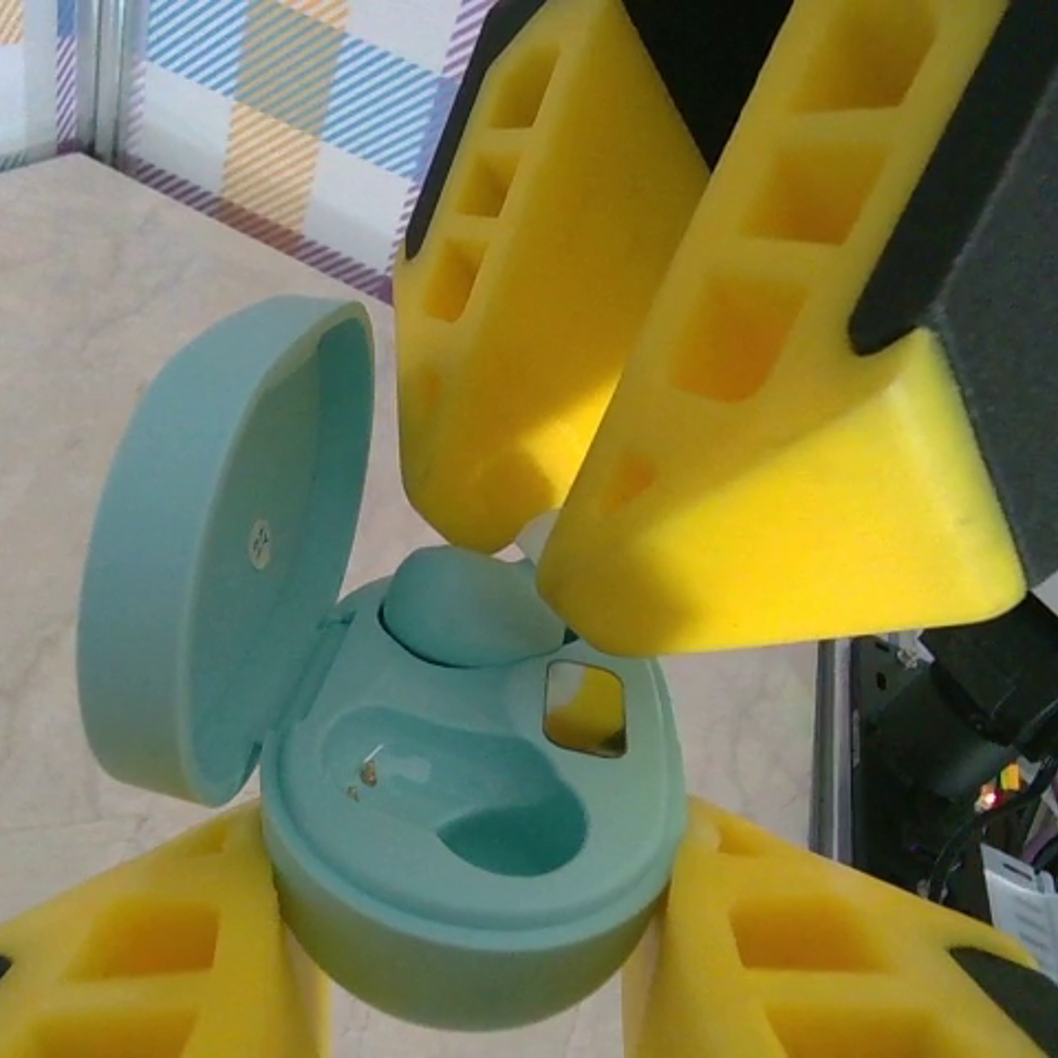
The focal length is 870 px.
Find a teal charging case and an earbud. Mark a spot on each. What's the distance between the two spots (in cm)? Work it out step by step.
Teal charging case: at (400, 858), depth ≈ 7.2 cm
Earbud: at (463, 607), depth ≈ 9.1 cm
Gap across the image ≈ 2.0 cm
Depth gap = 9.1 - 7.2 = 1.9 cm
Straight-line distance = sqrt(gap across the image^2 + depth gap^2) = sqrt(2.0^2 + 1.9^2) = 2.8 cm
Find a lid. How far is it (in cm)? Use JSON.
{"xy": [203, 627], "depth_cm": 7.2}
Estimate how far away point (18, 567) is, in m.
0.41
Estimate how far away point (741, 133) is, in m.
0.07
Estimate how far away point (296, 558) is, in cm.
9.8
